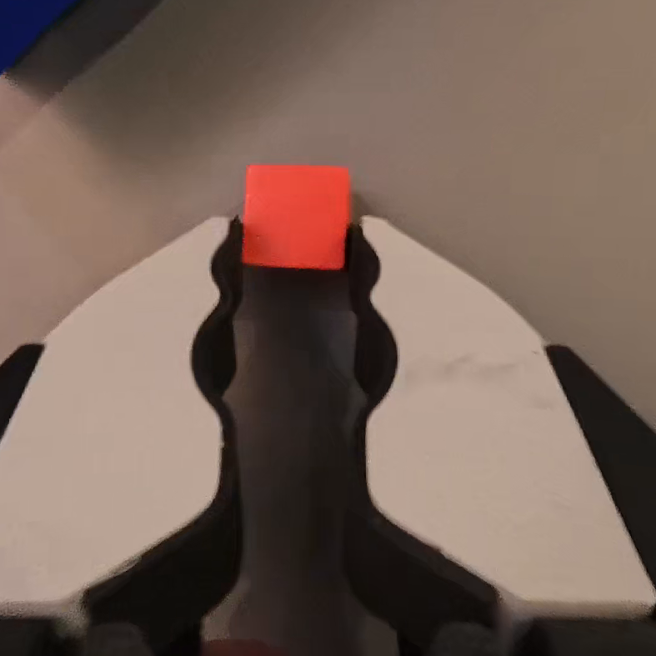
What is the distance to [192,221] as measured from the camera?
0.150 m

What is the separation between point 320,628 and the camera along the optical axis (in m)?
0.148

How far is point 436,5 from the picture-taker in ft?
0.476

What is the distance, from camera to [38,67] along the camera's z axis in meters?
0.153

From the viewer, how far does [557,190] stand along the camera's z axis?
143 mm

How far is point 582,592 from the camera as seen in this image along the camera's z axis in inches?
2.62

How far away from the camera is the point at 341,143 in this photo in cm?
14.7
